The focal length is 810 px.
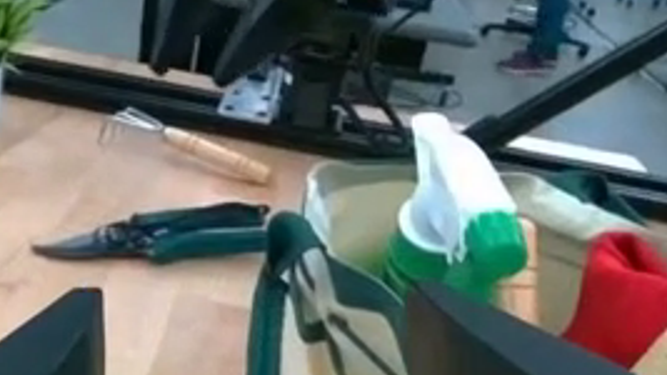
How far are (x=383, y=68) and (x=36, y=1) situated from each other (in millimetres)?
594

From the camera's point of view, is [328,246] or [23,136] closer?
[328,246]

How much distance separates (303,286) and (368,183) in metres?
0.07

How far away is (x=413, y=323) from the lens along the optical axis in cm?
10.8

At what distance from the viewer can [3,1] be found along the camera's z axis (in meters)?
0.59

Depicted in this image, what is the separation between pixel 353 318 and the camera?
11.08 inches

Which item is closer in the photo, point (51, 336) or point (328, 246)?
point (51, 336)

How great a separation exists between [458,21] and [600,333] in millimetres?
880

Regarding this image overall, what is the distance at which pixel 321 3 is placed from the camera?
46.4 centimetres

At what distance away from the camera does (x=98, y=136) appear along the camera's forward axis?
686 millimetres

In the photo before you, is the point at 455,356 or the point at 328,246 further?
the point at 328,246

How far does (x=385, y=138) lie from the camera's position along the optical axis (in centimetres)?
78.1

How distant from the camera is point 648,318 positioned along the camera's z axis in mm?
313

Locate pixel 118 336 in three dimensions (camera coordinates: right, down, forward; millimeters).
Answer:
(-120, 83, 441)

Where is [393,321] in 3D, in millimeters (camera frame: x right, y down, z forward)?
(17, 42, 267)

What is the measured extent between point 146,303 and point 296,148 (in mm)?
310

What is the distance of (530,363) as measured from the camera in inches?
3.31
